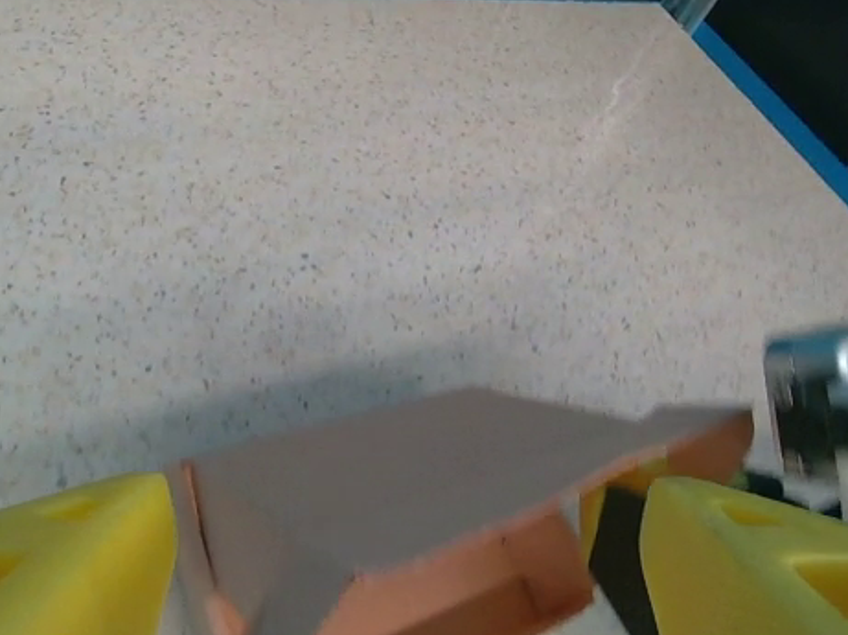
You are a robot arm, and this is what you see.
What's the depth to the paper box @ [383, 549]? Round it. Answer in a sentence.
It's roughly 6in from the lens.
Is the robot's tool lined up with the paper box @ [383, 549], allowing 1.3in of error?
No
